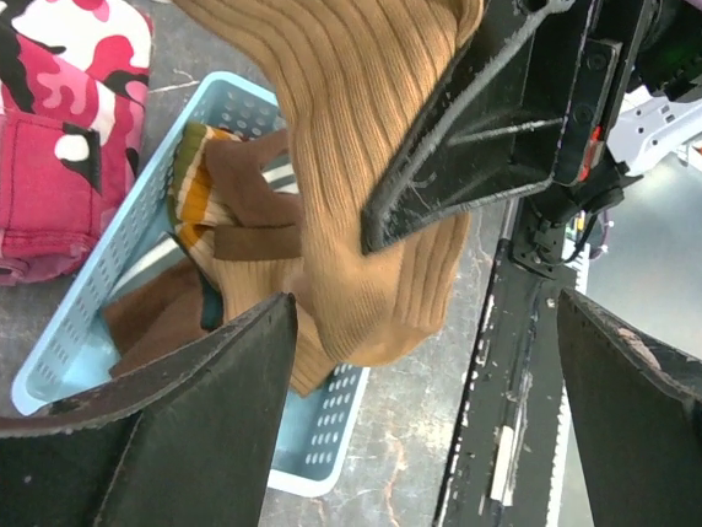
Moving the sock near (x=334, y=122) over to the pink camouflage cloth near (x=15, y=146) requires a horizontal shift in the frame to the left.
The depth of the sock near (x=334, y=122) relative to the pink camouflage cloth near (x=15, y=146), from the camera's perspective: closer.
